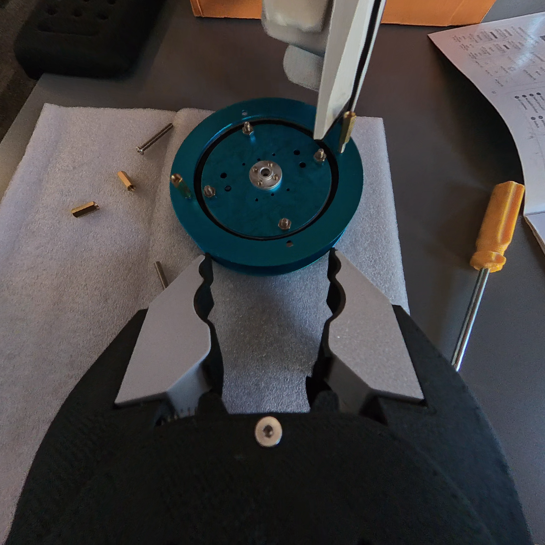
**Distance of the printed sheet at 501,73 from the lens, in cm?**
It's 19.3 centimetres away.

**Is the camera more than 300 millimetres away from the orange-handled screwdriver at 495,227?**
no

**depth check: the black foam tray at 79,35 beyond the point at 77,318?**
yes

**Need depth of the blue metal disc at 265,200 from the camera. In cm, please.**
Depth: 13.9 centimetres.

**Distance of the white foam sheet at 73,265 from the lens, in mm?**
Approximately 151 millimetres.

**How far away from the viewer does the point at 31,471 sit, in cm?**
Around 4.8 centimetres.

